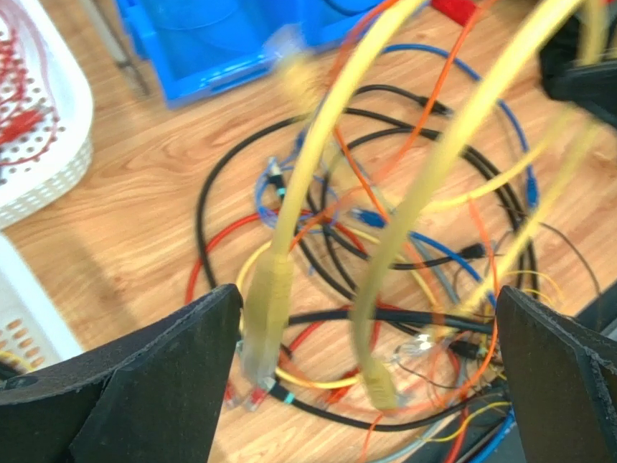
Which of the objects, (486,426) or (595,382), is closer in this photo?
(595,382)

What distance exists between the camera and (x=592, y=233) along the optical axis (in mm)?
498

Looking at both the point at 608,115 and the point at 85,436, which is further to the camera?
the point at 608,115

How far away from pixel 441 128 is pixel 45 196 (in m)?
0.395

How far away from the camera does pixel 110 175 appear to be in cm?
46.9

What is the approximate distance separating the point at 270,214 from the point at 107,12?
0.906ft

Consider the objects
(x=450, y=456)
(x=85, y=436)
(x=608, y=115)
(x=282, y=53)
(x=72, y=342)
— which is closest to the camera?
(x=85, y=436)

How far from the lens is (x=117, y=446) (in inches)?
3.19

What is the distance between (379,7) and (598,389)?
1.695ft

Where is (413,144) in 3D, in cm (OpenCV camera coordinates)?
(11.8, -9.7, 51.1)

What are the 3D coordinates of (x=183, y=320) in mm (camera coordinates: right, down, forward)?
(-29, 21, 113)

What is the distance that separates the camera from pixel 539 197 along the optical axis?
504mm

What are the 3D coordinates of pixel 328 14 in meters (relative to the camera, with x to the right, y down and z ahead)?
(0.022, -0.225, 0.489)

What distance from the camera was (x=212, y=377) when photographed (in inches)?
4.90

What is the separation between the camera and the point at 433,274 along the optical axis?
46.5 cm

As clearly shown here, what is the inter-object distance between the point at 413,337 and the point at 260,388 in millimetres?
151

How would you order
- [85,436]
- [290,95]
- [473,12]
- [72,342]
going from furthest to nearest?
[473,12]
[290,95]
[72,342]
[85,436]

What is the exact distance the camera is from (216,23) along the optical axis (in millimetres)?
511

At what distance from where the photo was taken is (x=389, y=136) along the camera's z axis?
51.0 cm

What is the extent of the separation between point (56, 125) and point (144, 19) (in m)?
0.152

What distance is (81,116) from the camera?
1.278ft

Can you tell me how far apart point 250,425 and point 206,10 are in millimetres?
417

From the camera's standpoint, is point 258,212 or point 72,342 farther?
point 258,212
